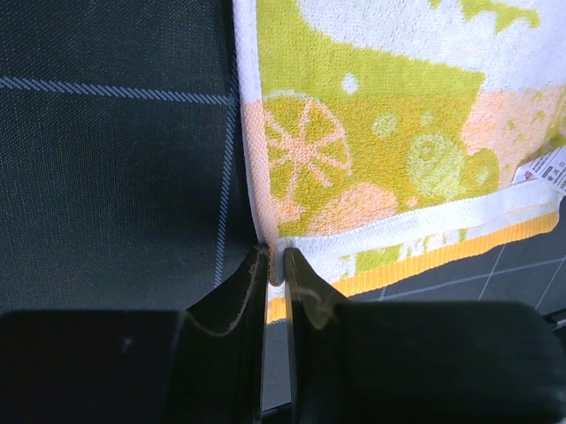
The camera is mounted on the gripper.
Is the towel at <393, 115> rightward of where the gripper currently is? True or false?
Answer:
true
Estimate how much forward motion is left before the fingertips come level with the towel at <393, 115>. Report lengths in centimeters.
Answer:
~4.8 cm
